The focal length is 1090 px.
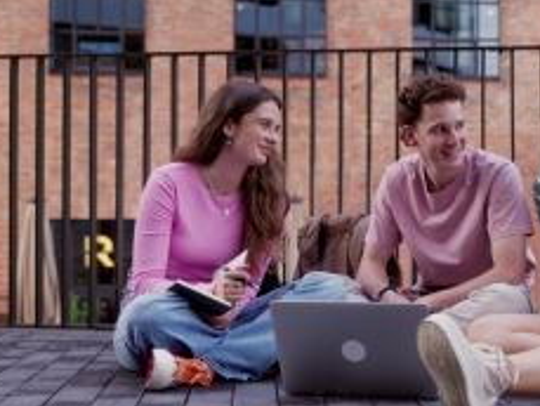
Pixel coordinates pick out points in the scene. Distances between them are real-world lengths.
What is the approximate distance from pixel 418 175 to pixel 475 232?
12.0 inches

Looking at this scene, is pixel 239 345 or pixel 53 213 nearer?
pixel 239 345

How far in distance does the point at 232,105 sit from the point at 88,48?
39.1 feet

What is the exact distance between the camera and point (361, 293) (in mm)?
4038

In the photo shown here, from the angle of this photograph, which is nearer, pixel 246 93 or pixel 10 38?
pixel 246 93

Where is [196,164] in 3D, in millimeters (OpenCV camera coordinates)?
(-270, -147, 4143)

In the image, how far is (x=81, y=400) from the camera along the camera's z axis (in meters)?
3.51

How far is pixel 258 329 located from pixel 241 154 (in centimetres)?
65

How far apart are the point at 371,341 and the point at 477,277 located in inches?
26.7

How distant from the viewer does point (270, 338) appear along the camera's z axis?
3.94 metres

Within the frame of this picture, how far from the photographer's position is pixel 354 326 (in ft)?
10.8

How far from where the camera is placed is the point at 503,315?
3.38m

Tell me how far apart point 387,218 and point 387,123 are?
11146mm

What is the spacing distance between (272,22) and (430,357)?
43.7 feet

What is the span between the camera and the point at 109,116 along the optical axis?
49.6ft

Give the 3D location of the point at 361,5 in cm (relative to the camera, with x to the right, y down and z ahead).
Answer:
(131, -282, 1542)

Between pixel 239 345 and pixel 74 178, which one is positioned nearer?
pixel 239 345

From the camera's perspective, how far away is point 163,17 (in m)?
15.5

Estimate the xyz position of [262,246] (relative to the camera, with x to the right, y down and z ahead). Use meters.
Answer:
(-0.02, 0.16, 4.14)

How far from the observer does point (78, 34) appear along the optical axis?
1562 cm

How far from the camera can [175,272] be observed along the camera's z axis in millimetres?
4123
